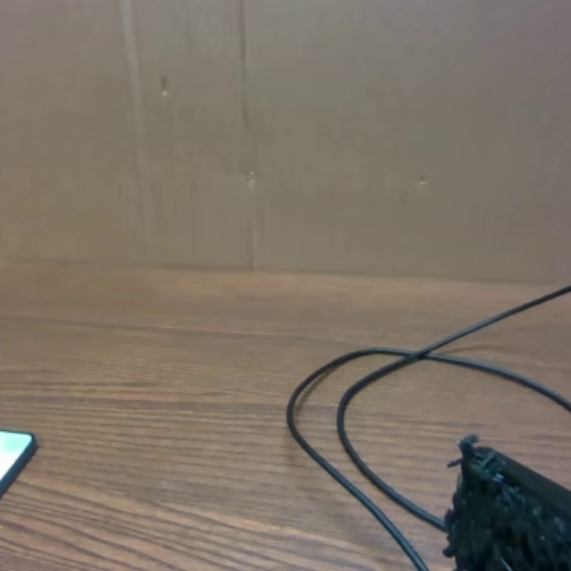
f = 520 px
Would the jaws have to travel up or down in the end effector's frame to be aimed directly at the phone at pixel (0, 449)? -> down
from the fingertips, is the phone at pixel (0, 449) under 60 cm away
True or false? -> true
